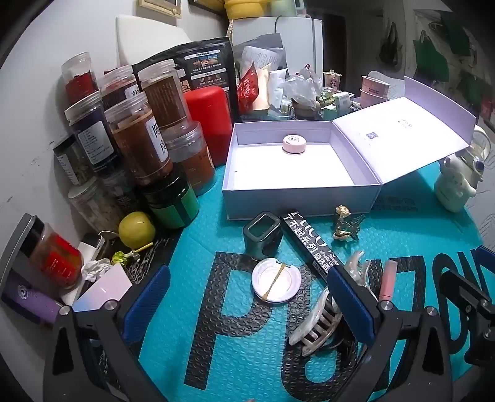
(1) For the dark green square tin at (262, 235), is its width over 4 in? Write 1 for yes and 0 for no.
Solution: 0
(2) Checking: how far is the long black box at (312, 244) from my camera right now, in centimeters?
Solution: Approximately 21.4 cm.
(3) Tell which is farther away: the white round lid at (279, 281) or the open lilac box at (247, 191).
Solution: That's the open lilac box.
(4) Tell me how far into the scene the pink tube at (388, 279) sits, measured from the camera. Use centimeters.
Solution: I'd say 15.1 cm.
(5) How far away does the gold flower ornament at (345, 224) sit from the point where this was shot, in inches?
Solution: Maybe 8.4 in.
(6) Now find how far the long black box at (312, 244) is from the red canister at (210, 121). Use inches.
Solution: That's roughly 10.4 in.
